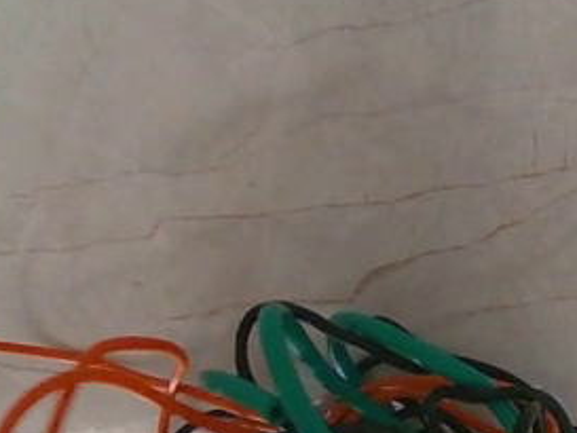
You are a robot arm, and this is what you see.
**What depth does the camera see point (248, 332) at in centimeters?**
13.9 centimetres.

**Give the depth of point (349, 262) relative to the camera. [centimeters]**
Roughly 13.4 centimetres from the viewpoint.

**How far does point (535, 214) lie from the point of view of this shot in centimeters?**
That's 12.8 centimetres.

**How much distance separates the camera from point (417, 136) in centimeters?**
Point (417, 136) sits about 12.7 centimetres away.

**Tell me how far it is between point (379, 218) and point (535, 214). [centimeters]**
roughly 2.4 centimetres

